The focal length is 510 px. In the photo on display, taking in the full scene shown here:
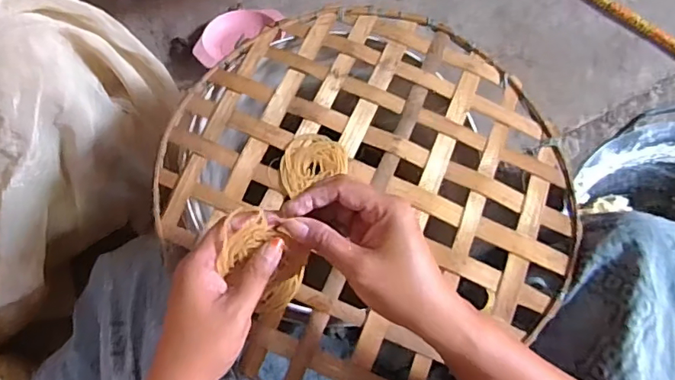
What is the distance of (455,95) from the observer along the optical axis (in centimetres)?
54.7

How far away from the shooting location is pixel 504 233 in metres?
0.511

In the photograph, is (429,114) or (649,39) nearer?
(429,114)

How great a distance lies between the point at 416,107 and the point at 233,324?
300mm

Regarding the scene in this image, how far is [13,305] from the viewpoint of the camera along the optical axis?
2.254 feet

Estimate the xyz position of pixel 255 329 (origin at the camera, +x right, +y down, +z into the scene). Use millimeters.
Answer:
(-76, 124, 471)

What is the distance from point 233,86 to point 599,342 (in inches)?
16.29

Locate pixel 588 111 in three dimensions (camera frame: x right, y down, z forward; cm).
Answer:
(44.6, -14.5, 97.4)

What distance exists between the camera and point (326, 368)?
0.466 m

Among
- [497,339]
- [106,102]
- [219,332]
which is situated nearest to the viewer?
[219,332]

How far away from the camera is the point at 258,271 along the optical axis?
35.8 centimetres

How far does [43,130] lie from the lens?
561 millimetres

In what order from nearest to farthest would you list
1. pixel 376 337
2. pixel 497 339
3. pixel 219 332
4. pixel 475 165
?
pixel 219 332 → pixel 497 339 → pixel 376 337 → pixel 475 165

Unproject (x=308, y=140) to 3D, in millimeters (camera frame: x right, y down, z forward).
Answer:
(-30, -51, 513)

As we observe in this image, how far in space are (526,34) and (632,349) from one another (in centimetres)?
72.4

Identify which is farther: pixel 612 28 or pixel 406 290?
pixel 612 28

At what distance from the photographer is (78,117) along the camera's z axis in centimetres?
57.2

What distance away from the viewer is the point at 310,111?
1.724 feet

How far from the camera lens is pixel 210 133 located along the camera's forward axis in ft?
1.698

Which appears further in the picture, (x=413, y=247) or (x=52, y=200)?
(x=52, y=200)

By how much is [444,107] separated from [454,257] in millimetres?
154

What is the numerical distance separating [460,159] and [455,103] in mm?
60
